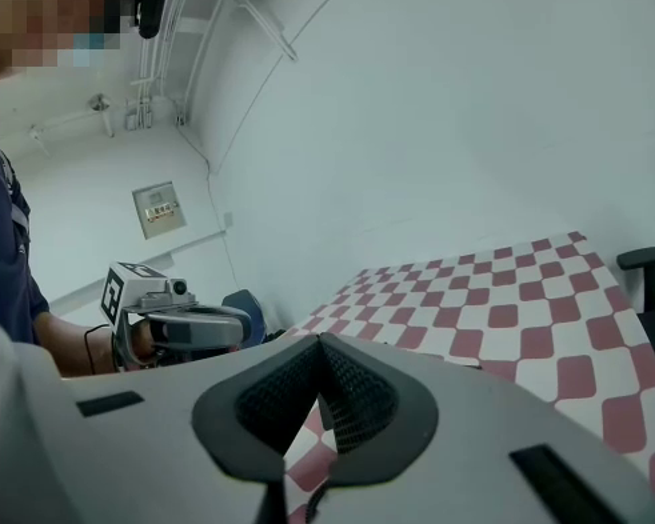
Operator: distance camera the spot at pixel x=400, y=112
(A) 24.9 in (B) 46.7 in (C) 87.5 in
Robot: A
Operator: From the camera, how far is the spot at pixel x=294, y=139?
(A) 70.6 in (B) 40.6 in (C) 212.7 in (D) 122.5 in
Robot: B
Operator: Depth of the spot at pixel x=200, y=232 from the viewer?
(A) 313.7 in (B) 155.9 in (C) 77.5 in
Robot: C
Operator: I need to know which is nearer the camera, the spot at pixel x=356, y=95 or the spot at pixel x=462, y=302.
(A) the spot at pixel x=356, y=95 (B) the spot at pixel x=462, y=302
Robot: B
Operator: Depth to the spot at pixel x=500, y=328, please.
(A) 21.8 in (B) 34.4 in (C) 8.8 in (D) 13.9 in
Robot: D
